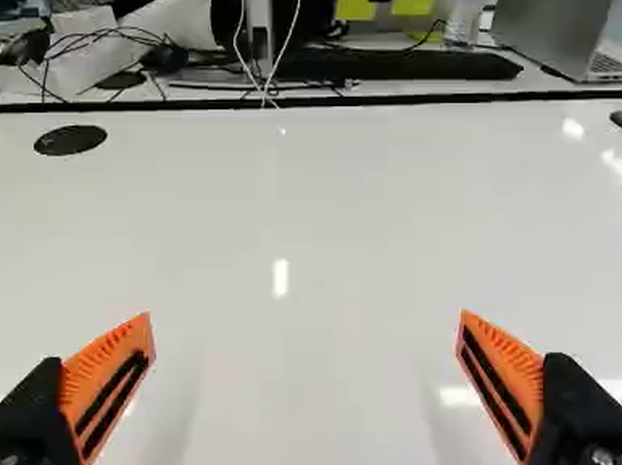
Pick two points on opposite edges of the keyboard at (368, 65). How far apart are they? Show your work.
True size ≈ 42.9 cm
Edges: (279, 65), (518, 65)
Size in pixels = 518 − 279 = 239 px
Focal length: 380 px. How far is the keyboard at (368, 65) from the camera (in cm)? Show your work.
Depth = focal length × true size / size in pixels = 380 × 42.9 / 239 = 68.2 cm
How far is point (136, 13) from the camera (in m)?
0.737
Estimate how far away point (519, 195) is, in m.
0.424
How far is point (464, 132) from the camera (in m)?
0.544
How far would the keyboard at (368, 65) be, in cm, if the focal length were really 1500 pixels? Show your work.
Depth = focal length × true size / size in pixels = 1500 × 42.9 / 239 = 269.2 cm
